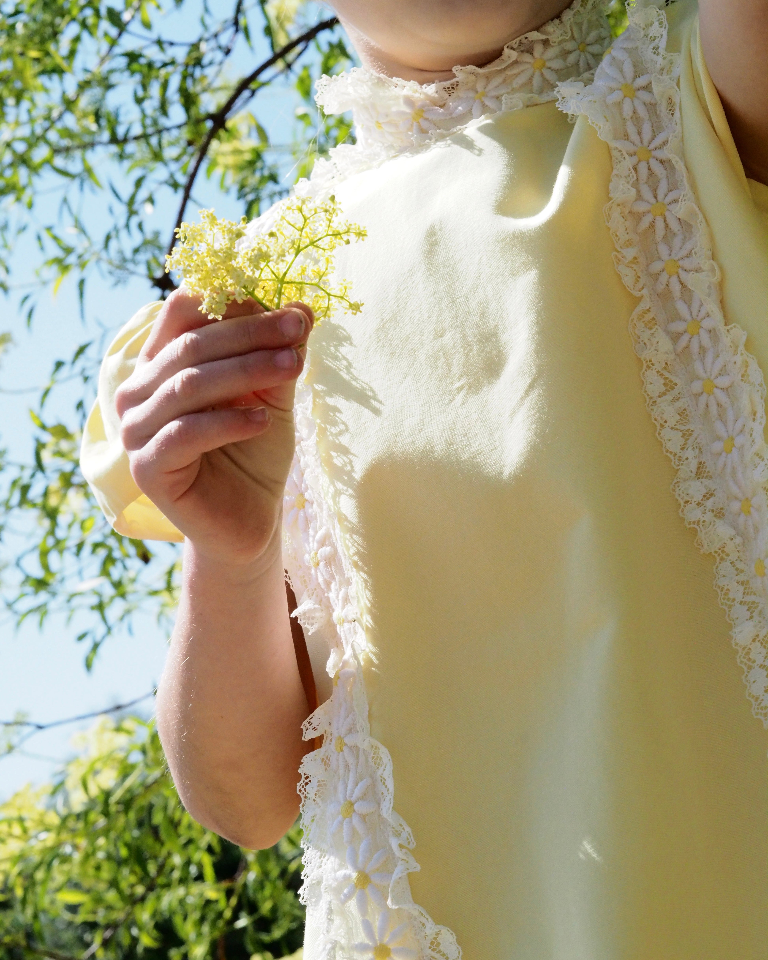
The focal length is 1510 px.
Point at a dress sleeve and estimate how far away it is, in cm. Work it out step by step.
Location: (110, 446)
Endpoints: (126, 324), (126, 535)
Span in the image = 535 - 324 = 211 px
Real span ≈ 7.7 cm
Distance = focal length · real span / span in the image = 1510 · 7.7 / 211 = 55.1 cm
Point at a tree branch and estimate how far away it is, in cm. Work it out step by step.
Location: (223, 120)
Endpoints: (152, 281), (332, 16)
Span in the image = √((332 - 152)² + (281 - 16)²) = 320 px
Real span ≈ 21.4 cm
Distance = focal length · real span / span in the image = 1510 · 21.4 / 320 = 101.0 cm
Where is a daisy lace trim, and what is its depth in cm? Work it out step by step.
Location: (346, 756)
Endpoints: (307, 367), (374, 957)
Span in the image = √((374 - 307)² + (957 - 367)²) = 594 px
Real span ≈ 18.7 cm
Distance = focal length · real span / span in the image = 1510 · 18.7 / 594 = 47.5 cm
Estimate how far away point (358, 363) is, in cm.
48.5
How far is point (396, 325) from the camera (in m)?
0.476
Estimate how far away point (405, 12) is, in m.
0.470
